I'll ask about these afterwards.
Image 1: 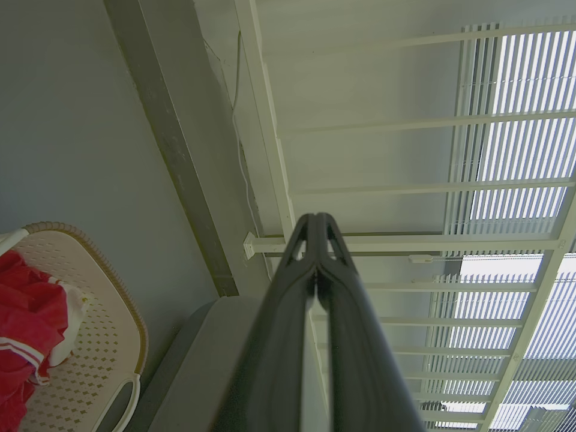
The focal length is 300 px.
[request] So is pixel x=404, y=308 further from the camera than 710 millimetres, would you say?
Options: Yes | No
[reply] Yes
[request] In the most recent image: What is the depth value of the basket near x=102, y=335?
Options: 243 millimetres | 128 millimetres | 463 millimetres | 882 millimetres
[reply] 463 millimetres
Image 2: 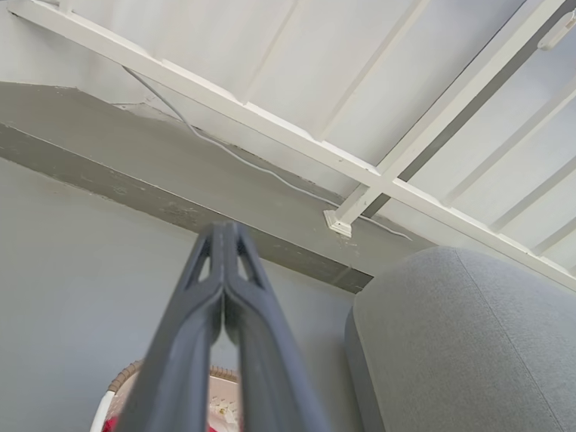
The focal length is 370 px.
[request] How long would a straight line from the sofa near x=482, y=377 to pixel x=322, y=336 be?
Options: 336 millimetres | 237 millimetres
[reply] 336 millimetres
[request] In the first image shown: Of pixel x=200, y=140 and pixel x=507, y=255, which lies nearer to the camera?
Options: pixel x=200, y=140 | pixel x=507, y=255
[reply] pixel x=200, y=140
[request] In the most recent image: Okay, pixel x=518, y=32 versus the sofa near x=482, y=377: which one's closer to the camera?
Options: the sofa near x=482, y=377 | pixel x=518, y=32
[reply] the sofa near x=482, y=377
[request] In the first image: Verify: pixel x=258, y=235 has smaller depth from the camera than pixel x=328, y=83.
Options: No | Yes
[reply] No
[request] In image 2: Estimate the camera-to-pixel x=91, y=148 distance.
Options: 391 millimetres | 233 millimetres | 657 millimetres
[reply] 657 millimetres
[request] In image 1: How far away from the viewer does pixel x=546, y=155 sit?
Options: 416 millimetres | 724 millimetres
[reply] 724 millimetres
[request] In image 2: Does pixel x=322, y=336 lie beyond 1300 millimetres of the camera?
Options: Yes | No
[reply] No
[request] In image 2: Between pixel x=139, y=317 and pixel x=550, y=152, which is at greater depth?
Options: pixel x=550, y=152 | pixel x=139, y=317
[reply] pixel x=550, y=152
